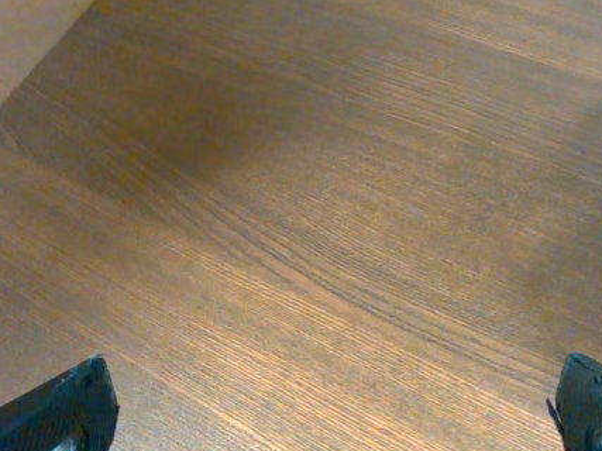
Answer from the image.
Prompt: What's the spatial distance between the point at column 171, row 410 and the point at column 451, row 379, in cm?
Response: The real-world distance between the point at column 171, row 410 and the point at column 451, row 379 is approximately 19.7 cm.

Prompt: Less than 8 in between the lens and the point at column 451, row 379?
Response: no

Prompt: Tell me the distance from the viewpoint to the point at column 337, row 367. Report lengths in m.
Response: The estimated depth of the point at column 337, row 367 from the camera is 0.321 m.

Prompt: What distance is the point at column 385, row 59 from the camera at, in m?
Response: From where the picture was taken, the point at column 385, row 59 is about 0.422 m away.

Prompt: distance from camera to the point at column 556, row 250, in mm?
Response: Measured from the camera, the point at column 556, row 250 is 325 mm away.

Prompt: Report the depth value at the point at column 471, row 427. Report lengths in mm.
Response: The camera is separated from the point at column 471, row 427 by 291 mm.

